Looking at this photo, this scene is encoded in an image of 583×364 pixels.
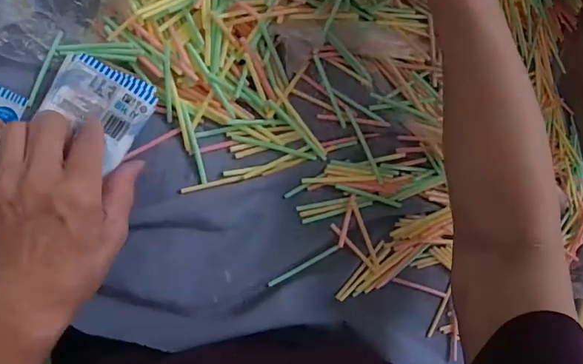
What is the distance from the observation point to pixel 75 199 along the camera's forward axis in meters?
0.224

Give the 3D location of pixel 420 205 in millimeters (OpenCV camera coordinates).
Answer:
(112, 17, 382)

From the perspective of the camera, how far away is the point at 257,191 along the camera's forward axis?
34.6 cm

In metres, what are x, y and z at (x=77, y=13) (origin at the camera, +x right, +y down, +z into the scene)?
(-0.143, -0.126, 0.286)

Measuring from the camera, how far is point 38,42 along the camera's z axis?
0.292m

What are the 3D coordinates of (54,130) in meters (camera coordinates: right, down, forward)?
(-0.141, -0.035, 0.252)

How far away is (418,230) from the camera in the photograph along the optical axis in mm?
381

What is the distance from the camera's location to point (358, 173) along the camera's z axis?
0.368 meters

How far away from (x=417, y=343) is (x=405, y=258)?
78mm

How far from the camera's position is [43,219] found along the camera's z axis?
22.2 centimetres

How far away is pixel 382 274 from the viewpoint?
37.6cm

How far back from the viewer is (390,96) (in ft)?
1.250

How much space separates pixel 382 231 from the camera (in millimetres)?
381
